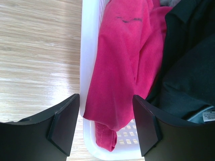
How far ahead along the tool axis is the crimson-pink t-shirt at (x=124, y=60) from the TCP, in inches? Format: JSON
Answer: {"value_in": 1.0}
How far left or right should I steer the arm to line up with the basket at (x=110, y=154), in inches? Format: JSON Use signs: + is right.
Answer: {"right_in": 0.3}
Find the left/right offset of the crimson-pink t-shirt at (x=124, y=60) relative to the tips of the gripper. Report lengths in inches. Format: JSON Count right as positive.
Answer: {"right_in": 0.8}
